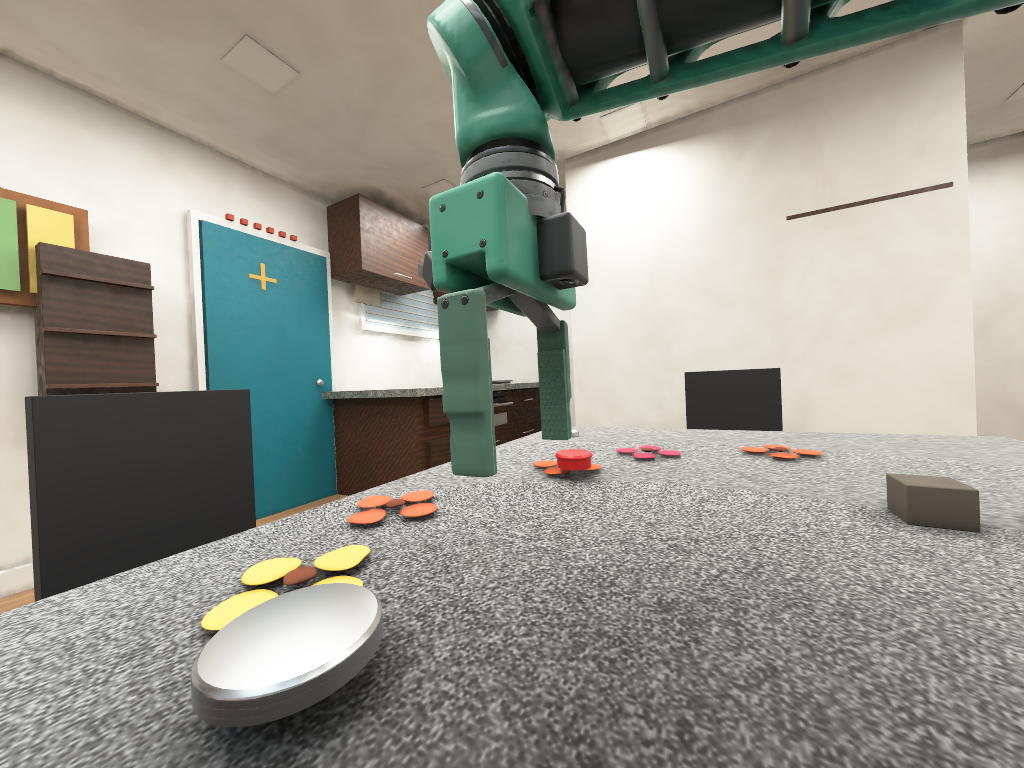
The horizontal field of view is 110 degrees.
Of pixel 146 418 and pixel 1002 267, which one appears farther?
pixel 1002 267

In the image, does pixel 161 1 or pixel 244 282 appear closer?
pixel 161 1

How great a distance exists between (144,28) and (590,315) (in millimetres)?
2856

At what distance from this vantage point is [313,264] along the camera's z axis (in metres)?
3.104

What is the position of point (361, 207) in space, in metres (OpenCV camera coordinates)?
(-1.288, -1.511, 3.079)

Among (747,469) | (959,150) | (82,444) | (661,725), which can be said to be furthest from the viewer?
(959,150)

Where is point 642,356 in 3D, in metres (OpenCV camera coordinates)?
(0.954, -0.201, 2.629)

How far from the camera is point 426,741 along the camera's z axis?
198 mm

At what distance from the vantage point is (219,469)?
1.064m

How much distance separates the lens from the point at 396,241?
341.4 cm

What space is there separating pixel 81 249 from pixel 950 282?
4.634 metres

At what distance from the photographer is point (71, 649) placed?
28.4 cm

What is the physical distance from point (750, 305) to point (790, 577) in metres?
2.432

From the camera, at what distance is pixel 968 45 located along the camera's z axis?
6.570 feet

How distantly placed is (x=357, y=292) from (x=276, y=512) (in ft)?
6.708

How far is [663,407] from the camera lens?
2.568 meters

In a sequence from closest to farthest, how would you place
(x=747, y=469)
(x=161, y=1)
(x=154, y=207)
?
(x=747, y=469) → (x=161, y=1) → (x=154, y=207)

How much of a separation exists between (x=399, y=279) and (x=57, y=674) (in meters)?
3.474

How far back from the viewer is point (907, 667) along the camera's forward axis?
23.4 cm

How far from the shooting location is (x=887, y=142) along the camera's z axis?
1.980 metres

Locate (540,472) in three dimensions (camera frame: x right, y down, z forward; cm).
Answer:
(6.1, 19.0, 77.0)

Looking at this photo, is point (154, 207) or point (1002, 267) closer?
point (154, 207)

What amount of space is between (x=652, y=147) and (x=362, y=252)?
2400 millimetres
